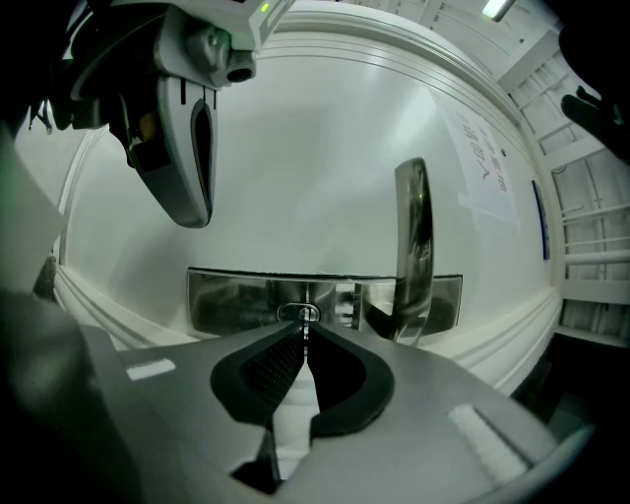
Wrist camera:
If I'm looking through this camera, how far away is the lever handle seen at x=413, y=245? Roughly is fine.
8 centimetres
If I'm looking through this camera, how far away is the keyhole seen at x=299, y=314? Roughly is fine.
13 centimetres
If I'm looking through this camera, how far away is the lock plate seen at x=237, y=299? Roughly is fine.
13 centimetres
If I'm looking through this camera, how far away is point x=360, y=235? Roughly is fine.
15 centimetres
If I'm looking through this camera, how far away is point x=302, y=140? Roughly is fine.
15 centimetres
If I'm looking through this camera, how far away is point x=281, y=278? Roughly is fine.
14 centimetres
